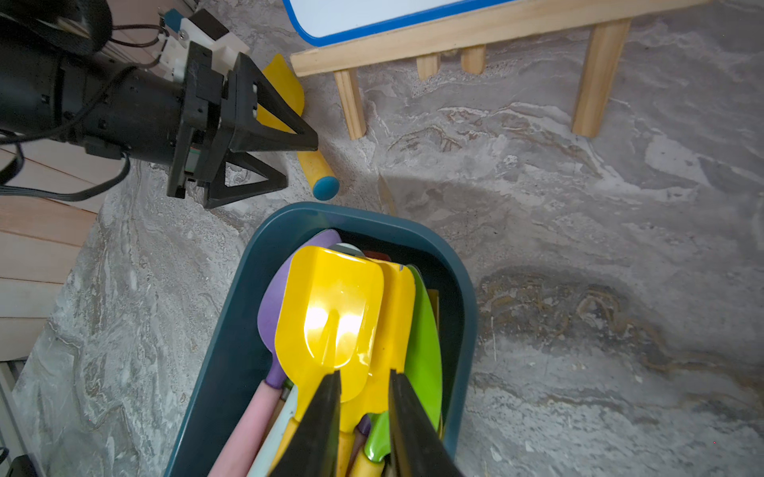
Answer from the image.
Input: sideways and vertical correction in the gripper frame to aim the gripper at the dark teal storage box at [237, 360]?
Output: 9.9 cm left / 8.3 cm down
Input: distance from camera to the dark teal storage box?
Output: Approximately 20.4 cm
